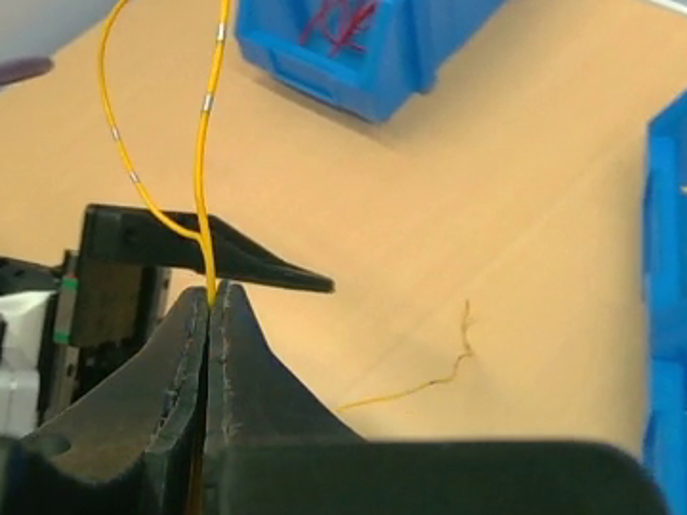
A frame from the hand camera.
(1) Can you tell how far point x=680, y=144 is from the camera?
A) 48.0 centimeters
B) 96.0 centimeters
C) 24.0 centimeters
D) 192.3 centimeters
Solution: A
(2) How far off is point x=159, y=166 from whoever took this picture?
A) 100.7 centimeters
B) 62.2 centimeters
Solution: B
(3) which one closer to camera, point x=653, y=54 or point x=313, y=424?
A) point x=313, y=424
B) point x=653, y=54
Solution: A
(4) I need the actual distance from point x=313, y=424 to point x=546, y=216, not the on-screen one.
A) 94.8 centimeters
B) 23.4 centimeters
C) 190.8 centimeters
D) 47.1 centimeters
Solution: D
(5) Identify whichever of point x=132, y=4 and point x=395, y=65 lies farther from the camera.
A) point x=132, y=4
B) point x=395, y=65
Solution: A
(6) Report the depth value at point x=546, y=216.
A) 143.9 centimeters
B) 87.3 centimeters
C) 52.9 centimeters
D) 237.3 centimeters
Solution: C
